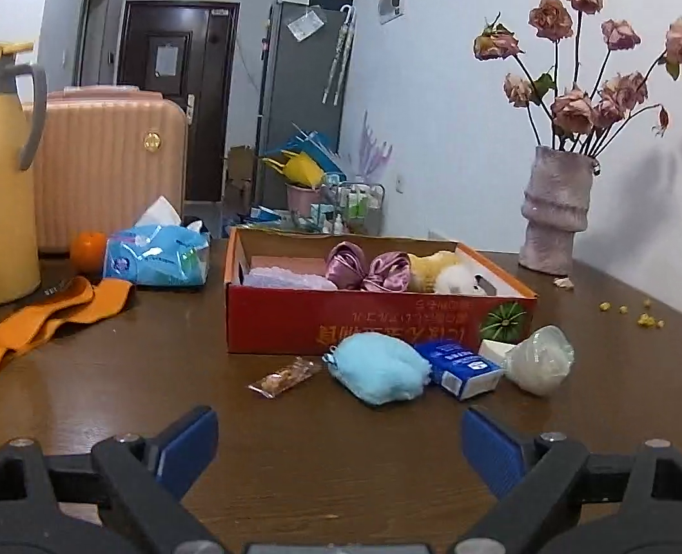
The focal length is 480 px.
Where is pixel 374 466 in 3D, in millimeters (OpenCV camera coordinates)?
(24, 134, 323)

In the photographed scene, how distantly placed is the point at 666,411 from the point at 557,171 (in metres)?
0.53

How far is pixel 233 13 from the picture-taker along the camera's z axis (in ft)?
14.28

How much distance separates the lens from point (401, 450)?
34.3 cm

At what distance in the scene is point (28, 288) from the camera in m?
0.52

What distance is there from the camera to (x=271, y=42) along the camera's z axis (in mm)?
3000

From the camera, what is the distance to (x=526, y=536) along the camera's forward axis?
61mm

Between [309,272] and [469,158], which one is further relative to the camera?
[469,158]

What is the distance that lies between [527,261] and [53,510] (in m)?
0.95

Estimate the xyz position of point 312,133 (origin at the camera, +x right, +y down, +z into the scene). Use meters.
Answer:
(-0.181, -0.907, 2.953)

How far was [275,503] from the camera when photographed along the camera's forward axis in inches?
10.91

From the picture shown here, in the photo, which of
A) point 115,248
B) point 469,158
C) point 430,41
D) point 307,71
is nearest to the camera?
point 115,248

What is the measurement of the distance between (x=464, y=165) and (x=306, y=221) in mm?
1396

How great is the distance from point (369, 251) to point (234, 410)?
0.37 metres

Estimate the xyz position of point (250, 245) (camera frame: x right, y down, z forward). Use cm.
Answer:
(-12.4, -4.3, 65.1)

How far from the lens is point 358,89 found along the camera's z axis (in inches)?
115.78

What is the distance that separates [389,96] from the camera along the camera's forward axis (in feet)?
7.92

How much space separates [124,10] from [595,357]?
17.019 ft

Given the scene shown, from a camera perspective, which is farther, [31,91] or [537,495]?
[31,91]

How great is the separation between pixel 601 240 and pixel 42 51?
9.844ft

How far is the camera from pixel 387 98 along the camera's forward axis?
8.001ft

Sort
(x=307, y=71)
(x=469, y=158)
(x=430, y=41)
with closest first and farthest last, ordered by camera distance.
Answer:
(x=469, y=158) < (x=430, y=41) < (x=307, y=71)

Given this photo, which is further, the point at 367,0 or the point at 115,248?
the point at 367,0
